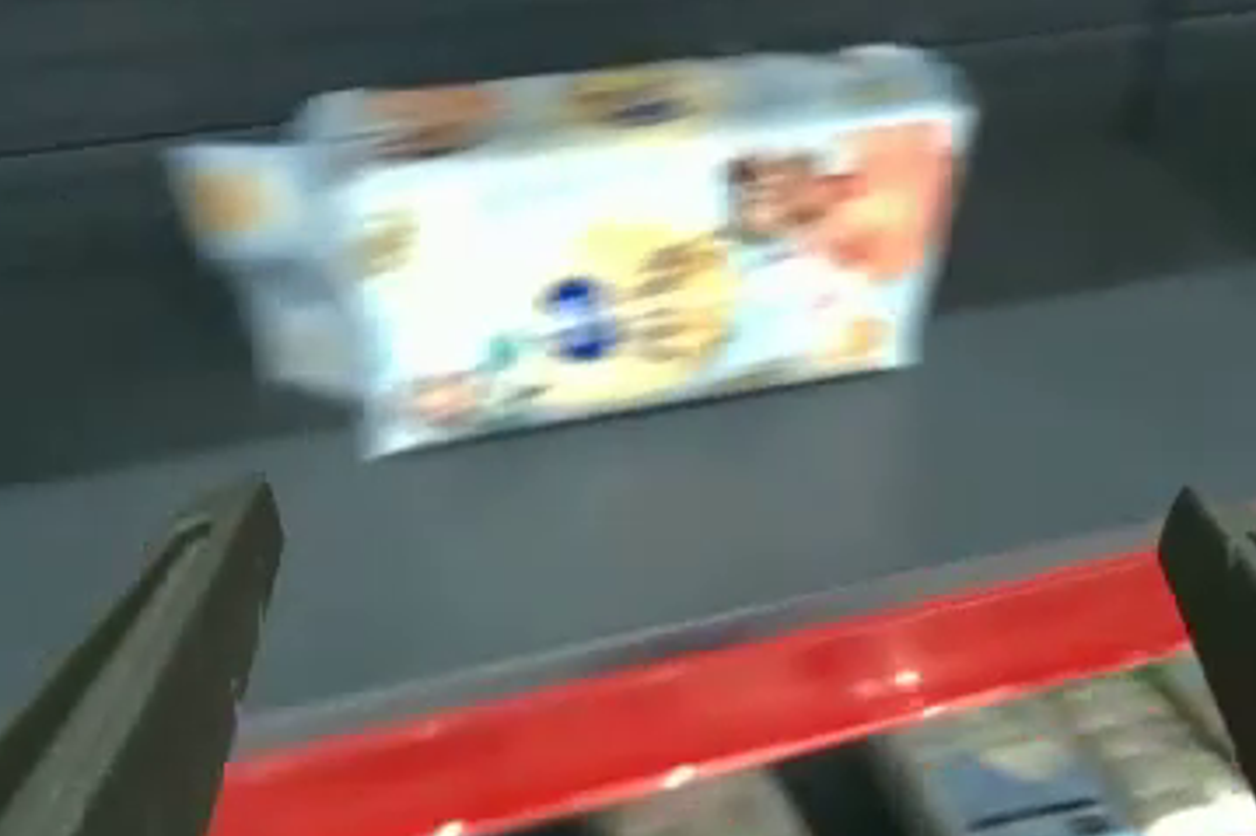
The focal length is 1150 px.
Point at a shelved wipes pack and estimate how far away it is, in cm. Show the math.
Location: (589, 243)
Edge pixels: (563, 74), (620, 412)
Apparent size = sqrt((620 - 563)**2 + (412 - 74)**2) = 343 px
True size ~ 11.6 cm
Distance from the camera = focal length * true size / apparent size = 1150 * 11.6 / 343 = 38.9 cm
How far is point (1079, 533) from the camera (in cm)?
37.4
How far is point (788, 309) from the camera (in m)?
0.409
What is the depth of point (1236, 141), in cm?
60.8
